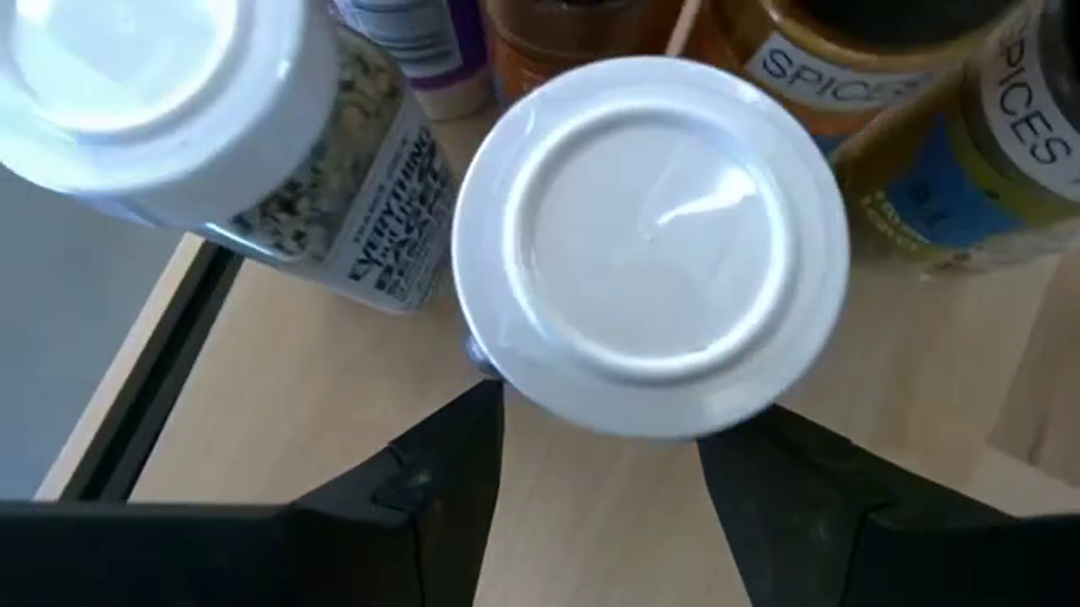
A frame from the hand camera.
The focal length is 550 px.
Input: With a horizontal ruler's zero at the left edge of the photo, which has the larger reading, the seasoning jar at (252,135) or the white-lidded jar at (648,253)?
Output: The white-lidded jar
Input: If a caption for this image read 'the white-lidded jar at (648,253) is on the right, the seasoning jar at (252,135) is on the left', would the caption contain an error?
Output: No
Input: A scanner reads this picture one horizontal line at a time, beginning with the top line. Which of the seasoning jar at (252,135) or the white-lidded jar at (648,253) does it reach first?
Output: The seasoning jar
